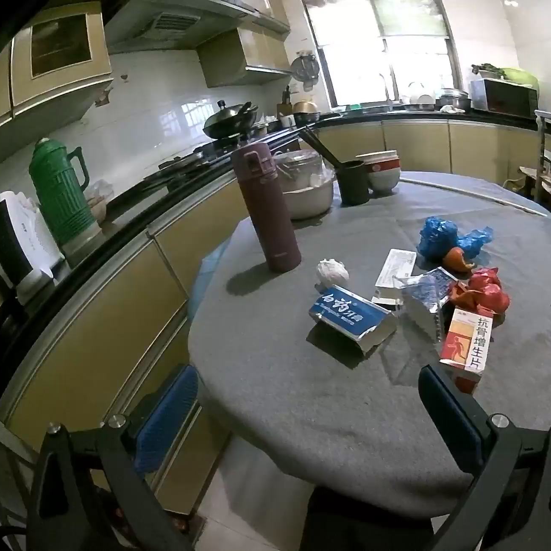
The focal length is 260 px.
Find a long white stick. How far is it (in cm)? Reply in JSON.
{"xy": [449, 188], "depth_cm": 60.8}
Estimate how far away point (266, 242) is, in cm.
43.4
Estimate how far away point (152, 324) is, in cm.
53.2
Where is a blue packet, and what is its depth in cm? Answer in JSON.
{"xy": [348, 313], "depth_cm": 29.7}
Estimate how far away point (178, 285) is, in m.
0.61
